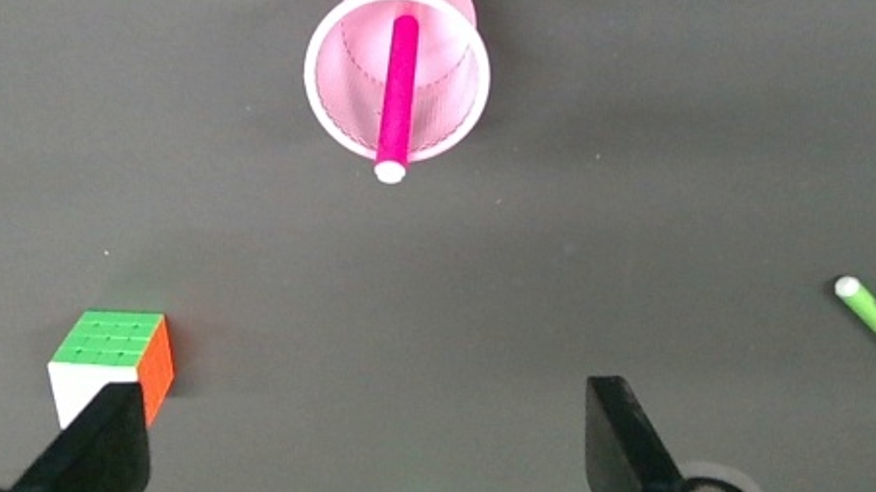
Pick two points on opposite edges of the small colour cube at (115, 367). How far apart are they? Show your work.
Actual span: about 8.5 cm
Endpoints: (49, 369), (171, 366)
Span in the image = sqrt((171 - 49)^2 + (369 - 366)^2) = 122 px
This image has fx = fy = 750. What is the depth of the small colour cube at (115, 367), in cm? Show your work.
Distance from the camera = focal length * actual span / span in the image = 750 * 8.5 / 122 = 52.3 cm
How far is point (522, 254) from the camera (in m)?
0.520
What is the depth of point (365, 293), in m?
0.539
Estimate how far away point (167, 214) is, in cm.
51.8
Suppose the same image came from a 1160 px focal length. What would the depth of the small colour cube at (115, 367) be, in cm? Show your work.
Distance from the camera = focal length * actual span / span in the image = 1160 * 8.5 / 122 = 80.8 cm
